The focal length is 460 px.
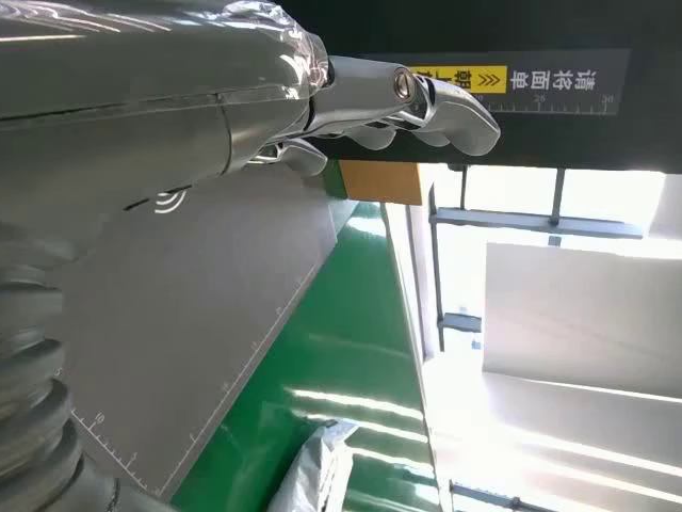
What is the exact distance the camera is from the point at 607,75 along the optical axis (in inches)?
11.65

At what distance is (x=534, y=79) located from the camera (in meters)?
0.318

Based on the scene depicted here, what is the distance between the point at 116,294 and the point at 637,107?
0.357 meters

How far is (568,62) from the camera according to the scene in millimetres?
303

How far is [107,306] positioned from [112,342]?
2.3 cm

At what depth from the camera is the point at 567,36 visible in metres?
0.295

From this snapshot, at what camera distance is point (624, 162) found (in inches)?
12.58

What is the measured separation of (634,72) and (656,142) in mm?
52

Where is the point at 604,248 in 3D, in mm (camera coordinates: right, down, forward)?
(1627, -50, 2717)

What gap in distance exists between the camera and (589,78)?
0.302 metres

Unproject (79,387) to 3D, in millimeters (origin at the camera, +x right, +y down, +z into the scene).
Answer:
(-144, 73, 265)

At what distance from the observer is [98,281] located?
27.3 centimetres

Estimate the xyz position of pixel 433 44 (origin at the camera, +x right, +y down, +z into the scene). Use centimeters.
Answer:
(6.9, -15.7, 33.8)

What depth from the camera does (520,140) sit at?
345 millimetres

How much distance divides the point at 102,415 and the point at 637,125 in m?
0.391

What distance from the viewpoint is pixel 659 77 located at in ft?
0.930
